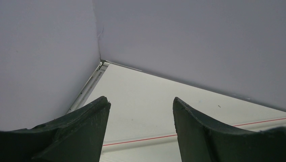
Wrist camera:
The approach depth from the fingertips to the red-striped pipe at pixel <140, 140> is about 8 cm.
